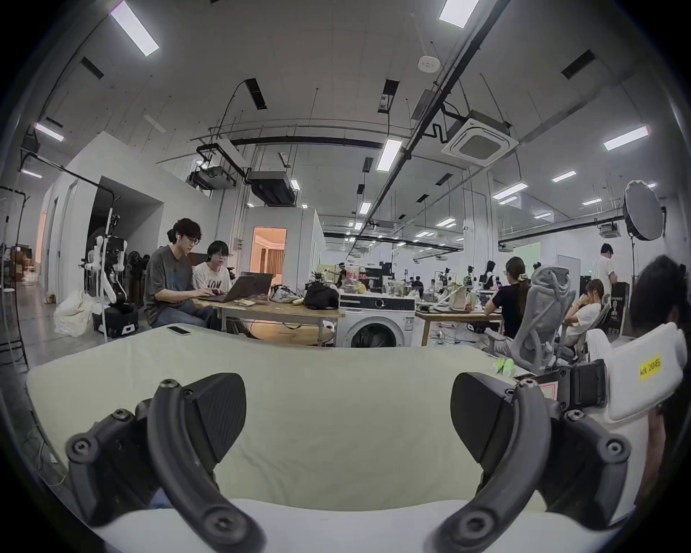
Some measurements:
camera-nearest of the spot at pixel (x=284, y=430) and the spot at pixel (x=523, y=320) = spot at pixel (x=284, y=430)
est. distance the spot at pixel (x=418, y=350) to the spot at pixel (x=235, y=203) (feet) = 20.8
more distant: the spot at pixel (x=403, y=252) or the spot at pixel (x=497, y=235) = spot at pixel (x=403, y=252)
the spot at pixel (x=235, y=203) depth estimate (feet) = 17.8
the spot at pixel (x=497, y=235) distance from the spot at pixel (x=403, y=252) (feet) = 12.8
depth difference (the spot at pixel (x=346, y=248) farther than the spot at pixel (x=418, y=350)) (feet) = 24.3
